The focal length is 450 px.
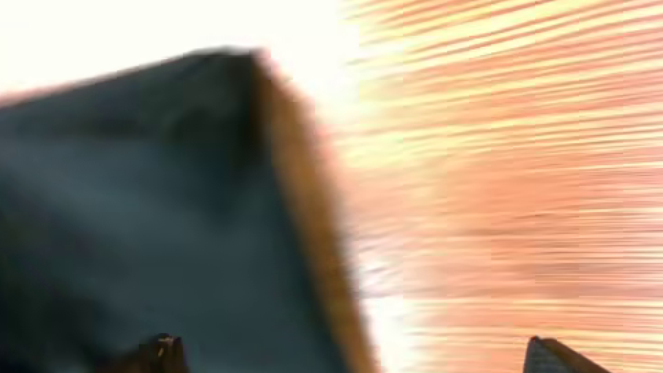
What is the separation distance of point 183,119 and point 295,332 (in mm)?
99

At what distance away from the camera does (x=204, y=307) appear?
0.200 metres

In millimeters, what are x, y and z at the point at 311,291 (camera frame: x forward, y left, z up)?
(182, 8, -43)

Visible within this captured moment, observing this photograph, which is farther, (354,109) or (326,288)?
(326,288)

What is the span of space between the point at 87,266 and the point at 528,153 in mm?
201

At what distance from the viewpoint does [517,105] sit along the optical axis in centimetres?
13.3

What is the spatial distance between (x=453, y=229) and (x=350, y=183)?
0.130ft

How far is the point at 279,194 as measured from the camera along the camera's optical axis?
17.2cm

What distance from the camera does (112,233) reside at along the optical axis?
0.205 m

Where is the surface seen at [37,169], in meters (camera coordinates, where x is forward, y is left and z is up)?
(0.208, 0.133, 0.007)

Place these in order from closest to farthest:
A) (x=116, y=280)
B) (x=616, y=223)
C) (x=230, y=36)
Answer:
(x=616, y=223), (x=230, y=36), (x=116, y=280)

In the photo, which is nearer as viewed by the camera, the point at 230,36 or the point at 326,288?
the point at 230,36

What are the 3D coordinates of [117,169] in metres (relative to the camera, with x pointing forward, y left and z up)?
(0.192, 0.090, 0.007)

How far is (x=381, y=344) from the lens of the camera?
0.179m

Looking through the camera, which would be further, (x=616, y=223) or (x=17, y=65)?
(x=17, y=65)

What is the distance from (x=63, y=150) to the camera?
19.9 centimetres

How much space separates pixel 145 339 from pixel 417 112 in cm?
17.0

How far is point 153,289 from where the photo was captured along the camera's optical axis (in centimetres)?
20.7

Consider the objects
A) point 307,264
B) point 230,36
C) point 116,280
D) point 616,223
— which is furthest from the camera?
point 116,280

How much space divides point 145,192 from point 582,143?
6.52 inches

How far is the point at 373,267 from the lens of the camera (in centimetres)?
16.9

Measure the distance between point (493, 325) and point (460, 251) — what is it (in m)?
0.032

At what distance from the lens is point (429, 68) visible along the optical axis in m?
0.138
